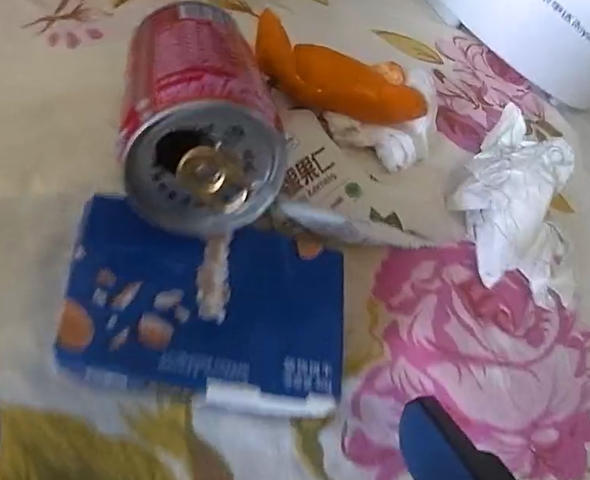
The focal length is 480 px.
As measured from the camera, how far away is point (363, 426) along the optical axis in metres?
0.170

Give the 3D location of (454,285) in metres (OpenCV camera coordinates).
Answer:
(0.074, 0.020, 0.211)

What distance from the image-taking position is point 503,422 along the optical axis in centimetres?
18.9

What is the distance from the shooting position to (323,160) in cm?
20.6

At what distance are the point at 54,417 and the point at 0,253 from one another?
2.46 inches

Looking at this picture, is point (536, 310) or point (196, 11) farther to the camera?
point (536, 310)

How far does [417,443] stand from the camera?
0.340 feet

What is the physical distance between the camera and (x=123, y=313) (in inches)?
5.24

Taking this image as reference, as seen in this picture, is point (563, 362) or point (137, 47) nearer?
point (137, 47)

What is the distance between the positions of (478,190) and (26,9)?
0.241m

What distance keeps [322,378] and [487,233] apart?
10.8cm

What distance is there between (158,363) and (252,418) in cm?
4.4

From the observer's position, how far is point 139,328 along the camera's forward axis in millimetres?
133

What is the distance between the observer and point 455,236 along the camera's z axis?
0.225 metres

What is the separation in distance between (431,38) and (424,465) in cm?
29.0

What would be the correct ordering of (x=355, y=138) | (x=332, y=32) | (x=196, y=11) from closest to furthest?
1. (x=196, y=11)
2. (x=355, y=138)
3. (x=332, y=32)

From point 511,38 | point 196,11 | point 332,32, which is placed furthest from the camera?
point 511,38

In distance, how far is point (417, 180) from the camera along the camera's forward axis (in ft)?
0.759

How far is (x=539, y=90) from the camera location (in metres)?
0.339

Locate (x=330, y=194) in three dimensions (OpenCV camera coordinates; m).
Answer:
(0.015, -0.019, 0.201)

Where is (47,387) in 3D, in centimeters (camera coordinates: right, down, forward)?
(-7.9, 4.8, 13.4)

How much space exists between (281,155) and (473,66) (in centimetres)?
24.2

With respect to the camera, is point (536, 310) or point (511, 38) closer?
point (536, 310)
